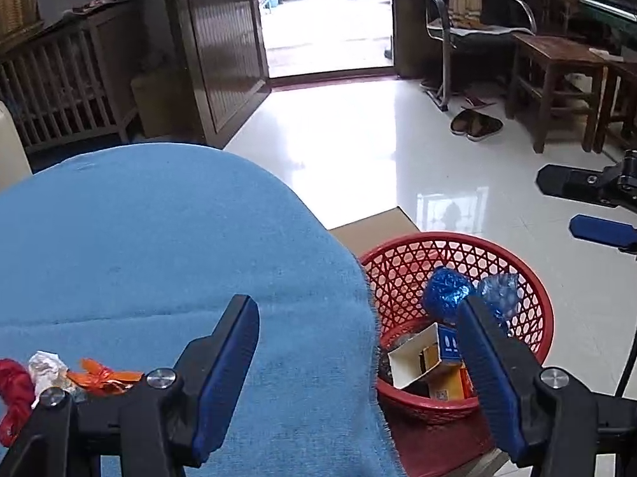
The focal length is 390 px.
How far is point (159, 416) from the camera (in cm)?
6.1
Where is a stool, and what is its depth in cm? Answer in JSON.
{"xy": [551, 56], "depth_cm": 149.0}
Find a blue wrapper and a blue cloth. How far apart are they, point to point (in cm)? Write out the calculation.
Blue wrapper: at (445, 289), depth: about 46.8 cm
Blue cloth: at (112, 257), depth: about 42.2 cm
Offset in the image plane: about 41.7 cm
Depth offset = 46.8 - 42.2 = 4.6 cm
Straight-line distance = sqrt(offset in the image plane^2 + depth offset^2) = sqrt(41.7^2 + 4.6^2) = 42.0 cm
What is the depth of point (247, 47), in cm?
217.7
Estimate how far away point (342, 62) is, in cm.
272.9
